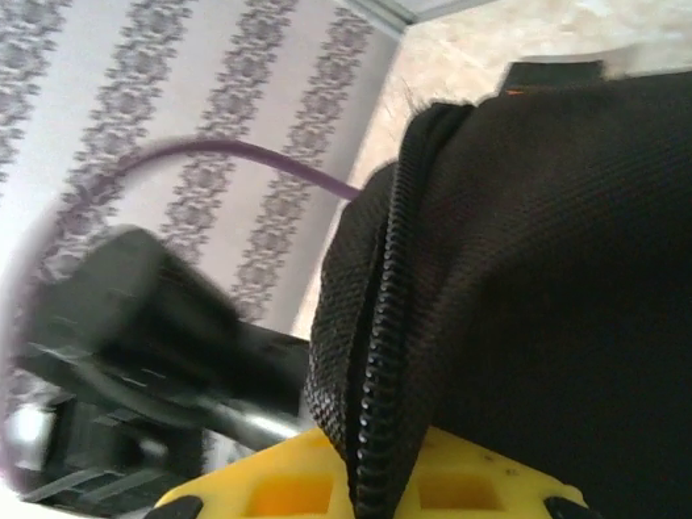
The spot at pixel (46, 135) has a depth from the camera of 68.9 cm.
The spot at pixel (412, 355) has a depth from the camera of 7.5 cm.
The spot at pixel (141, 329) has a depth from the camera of 19.0 cm.
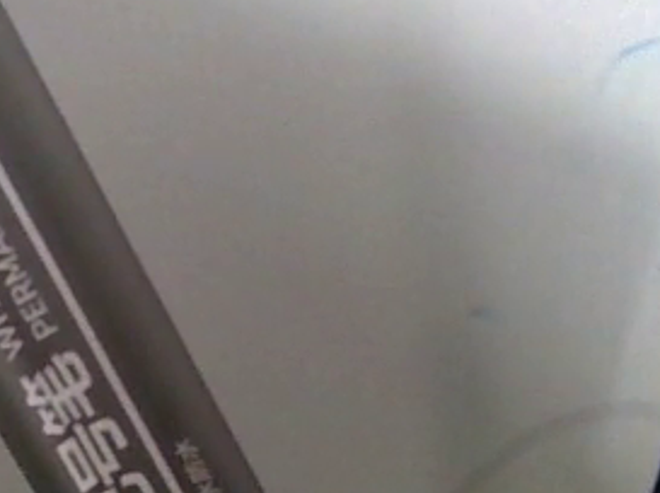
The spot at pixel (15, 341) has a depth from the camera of 6.3 cm.
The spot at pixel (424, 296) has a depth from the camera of 7.0 cm.
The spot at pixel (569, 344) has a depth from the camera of 7.3 cm.
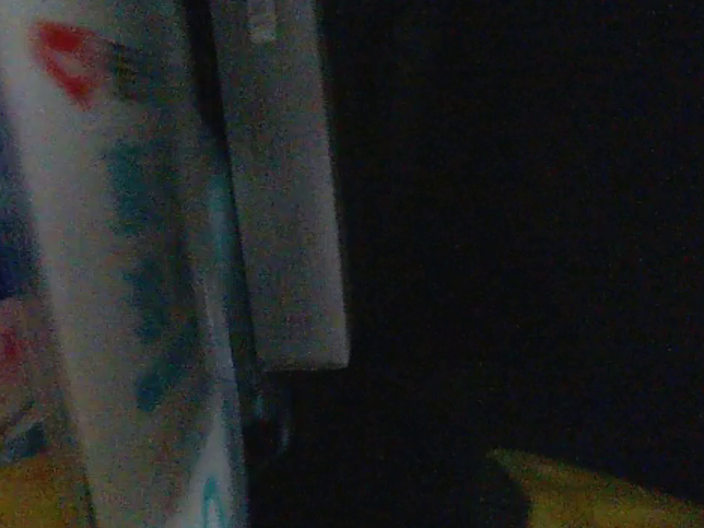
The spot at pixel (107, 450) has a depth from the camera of 6.7 cm.
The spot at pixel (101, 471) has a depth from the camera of 6.6 cm.
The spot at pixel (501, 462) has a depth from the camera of 8.7 cm.
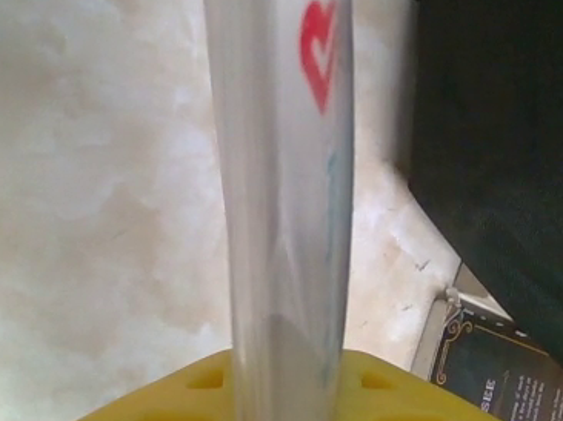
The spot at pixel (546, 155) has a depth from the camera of 20.6 cm.
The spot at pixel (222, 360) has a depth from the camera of 8.9 cm.
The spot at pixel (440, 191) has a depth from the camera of 26.5 cm.
